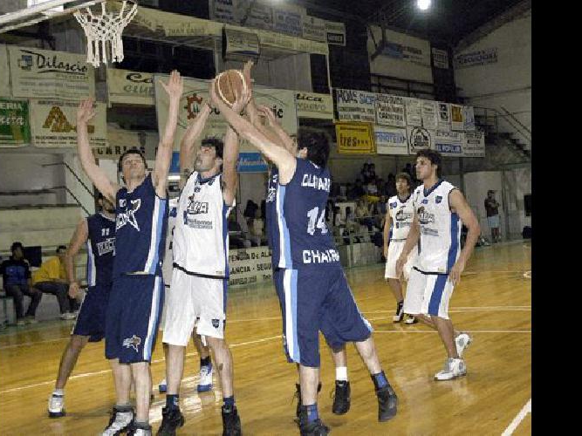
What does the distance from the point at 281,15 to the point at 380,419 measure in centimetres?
1852

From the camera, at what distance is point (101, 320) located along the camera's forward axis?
5587 mm

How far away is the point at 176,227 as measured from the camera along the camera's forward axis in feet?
16.6

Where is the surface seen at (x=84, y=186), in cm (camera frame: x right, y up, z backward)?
(-418, 64, -1647)

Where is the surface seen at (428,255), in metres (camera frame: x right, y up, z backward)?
(1.10, -0.30, -6.56)

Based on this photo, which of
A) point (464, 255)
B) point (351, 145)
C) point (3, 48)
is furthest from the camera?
point (351, 145)

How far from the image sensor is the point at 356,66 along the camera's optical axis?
26611 millimetres

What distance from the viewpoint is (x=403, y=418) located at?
5.06 metres

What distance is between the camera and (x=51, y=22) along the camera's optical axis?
1617cm

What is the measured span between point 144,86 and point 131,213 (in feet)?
40.6

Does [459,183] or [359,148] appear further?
[459,183]

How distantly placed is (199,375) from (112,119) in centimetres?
1241

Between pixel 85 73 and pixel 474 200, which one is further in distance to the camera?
pixel 474 200

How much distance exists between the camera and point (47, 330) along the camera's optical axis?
1131 centimetres

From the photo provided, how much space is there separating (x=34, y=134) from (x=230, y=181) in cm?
1092

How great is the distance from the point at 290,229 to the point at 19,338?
279 inches

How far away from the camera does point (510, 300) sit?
38.0ft

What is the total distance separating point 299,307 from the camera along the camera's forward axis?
175 inches

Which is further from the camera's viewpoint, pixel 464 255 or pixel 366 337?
pixel 464 255

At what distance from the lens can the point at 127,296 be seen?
4.65 m

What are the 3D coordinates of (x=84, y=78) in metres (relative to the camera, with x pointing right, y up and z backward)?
(-3.98, 2.68, -15.66)

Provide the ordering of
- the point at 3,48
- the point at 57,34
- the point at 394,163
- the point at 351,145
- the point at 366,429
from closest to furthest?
the point at 366,429, the point at 3,48, the point at 57,34, the point at 351,145, the point at 394,163

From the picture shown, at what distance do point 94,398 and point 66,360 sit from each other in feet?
2.44
